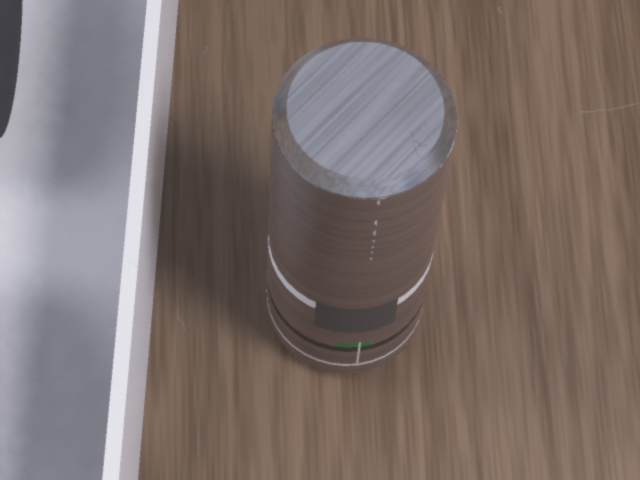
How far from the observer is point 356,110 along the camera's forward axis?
57.3cm

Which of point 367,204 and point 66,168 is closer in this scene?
point 367,204

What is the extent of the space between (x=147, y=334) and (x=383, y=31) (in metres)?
0.153

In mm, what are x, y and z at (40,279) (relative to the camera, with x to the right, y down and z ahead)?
(-96, 14, 690)

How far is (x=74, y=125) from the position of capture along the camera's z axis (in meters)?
0.718

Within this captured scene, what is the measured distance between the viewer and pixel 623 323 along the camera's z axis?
0.694 meters

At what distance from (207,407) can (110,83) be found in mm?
129

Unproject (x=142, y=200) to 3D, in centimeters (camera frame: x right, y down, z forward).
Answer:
(-5.5, -1.2, 62.4)

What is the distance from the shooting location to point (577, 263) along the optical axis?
0.703 meters

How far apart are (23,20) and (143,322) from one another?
146 millimetres

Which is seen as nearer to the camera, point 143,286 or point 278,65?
point 143,286

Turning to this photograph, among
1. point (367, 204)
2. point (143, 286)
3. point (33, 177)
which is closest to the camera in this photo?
point (367, 204)

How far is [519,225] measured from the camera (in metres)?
0.709

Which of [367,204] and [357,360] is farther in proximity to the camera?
[357,360]

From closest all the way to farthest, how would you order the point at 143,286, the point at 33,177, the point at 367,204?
the point at 367,204 < the point at 143,286 < the point at 33,177

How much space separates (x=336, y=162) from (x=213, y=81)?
176 millimetres

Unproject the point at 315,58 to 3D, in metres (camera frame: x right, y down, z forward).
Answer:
(-0.001, -0.052, 0.580)

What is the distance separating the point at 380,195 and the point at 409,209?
0.017 metres

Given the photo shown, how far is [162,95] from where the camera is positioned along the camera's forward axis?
686 millimetres

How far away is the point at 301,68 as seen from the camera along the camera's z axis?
1.897ft

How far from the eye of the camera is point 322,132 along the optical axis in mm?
569

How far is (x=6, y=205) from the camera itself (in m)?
0.702

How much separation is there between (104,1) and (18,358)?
0.475 ft
